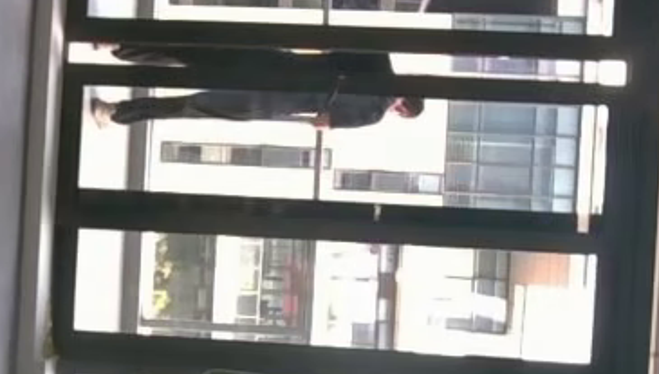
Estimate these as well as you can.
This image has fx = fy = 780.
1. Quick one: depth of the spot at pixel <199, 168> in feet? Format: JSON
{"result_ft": 9.7}
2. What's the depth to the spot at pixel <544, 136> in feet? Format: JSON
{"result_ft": 9.4}
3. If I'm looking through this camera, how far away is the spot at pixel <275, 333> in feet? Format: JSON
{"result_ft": 9.2}
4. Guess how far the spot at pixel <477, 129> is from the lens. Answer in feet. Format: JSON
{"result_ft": 9.5}
